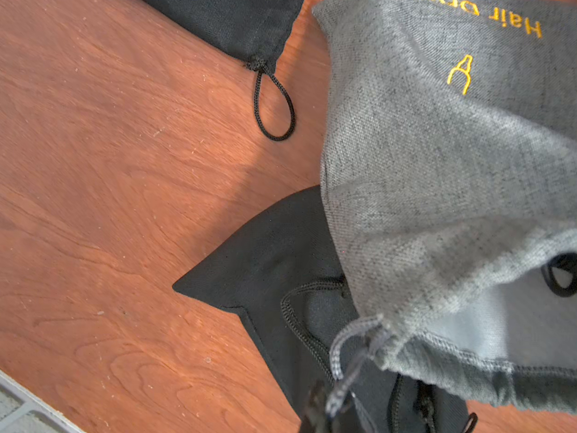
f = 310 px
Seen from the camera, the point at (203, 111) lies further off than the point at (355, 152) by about 114 mm.
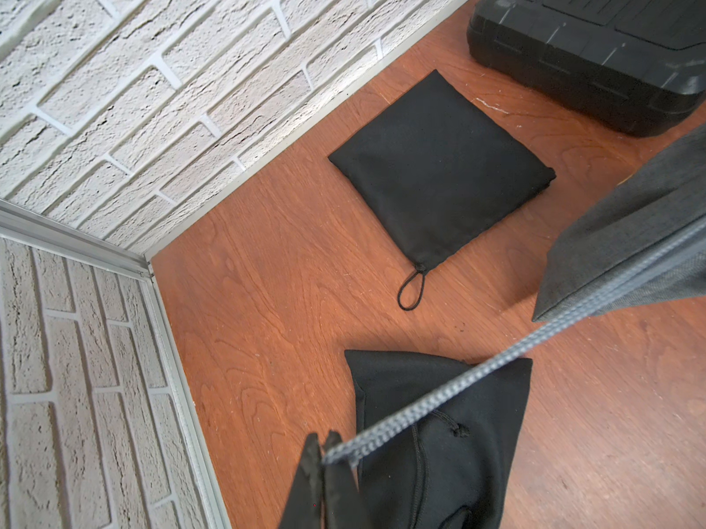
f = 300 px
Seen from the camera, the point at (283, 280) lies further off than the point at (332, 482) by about 398 mm.
